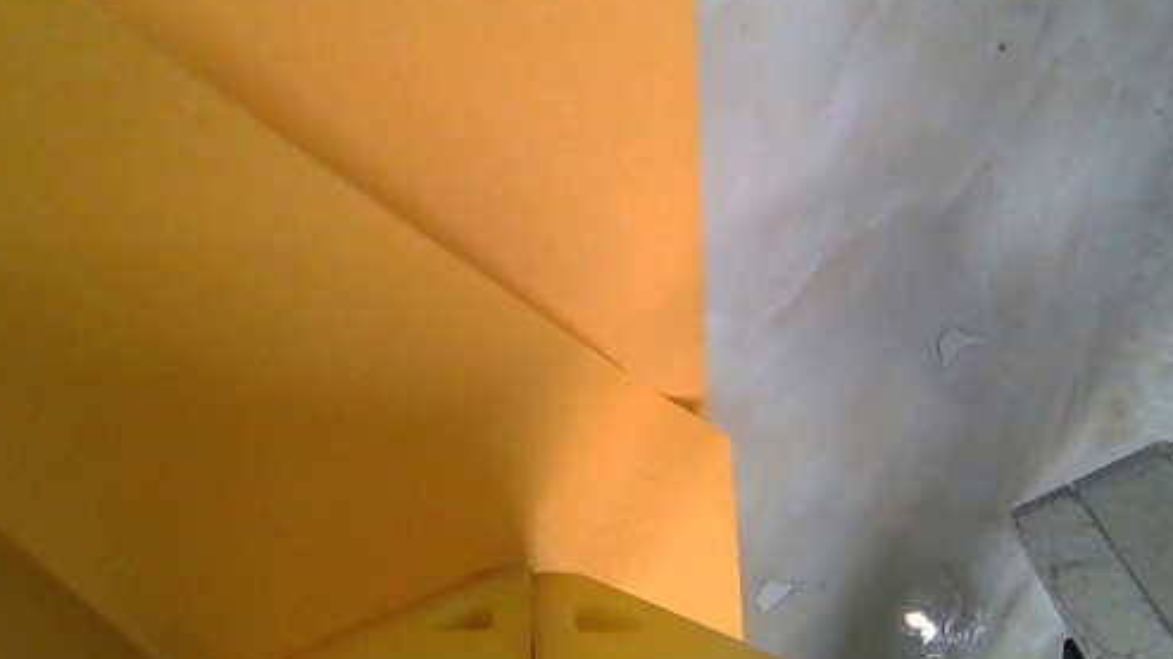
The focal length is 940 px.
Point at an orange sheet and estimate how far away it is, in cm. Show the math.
Position in the image: (215, 384)
Opposite edges: (24, 547), (298, 153)
Size in the image = sqrt((298 - 24)**2 + (547 - 153)**2) = 480 px
Physical size ~ 3.0 cm
Depth = focal length * physical size / size in the image = 940 * 3.0 / 480 = 5.9 cm
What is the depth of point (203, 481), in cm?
6.5
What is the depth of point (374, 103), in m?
0.07
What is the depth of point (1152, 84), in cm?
18.6
